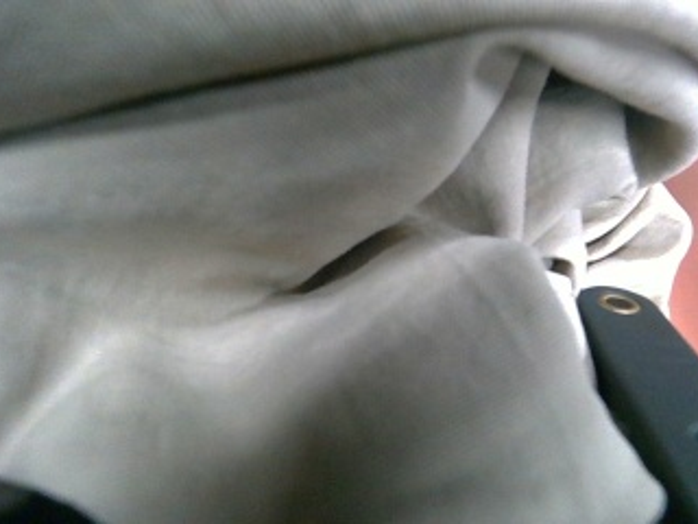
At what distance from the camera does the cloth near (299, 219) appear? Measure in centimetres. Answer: 7.2 centimetres
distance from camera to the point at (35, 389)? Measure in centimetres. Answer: 6.5 centimetres
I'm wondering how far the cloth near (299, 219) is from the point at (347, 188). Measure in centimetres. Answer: 0.9 centimetres
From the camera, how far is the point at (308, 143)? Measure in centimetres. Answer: 6.9 centimetres
